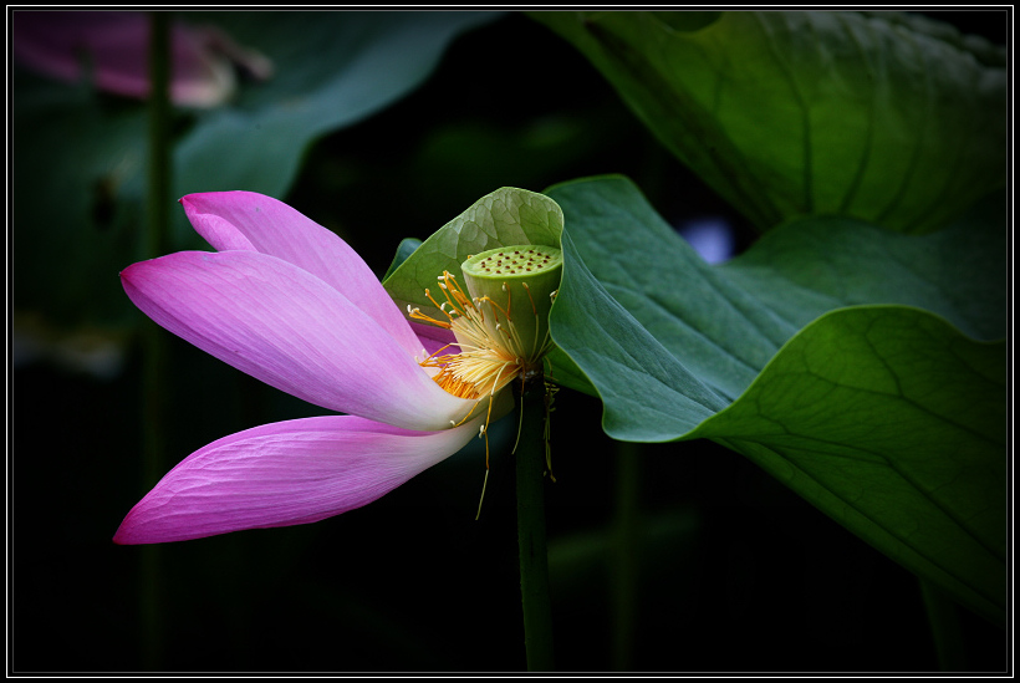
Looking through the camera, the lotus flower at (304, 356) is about 0.331 meters away.
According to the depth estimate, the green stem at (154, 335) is 0.589 meters from the camera.
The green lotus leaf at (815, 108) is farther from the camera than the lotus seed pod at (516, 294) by 0.180 meters.
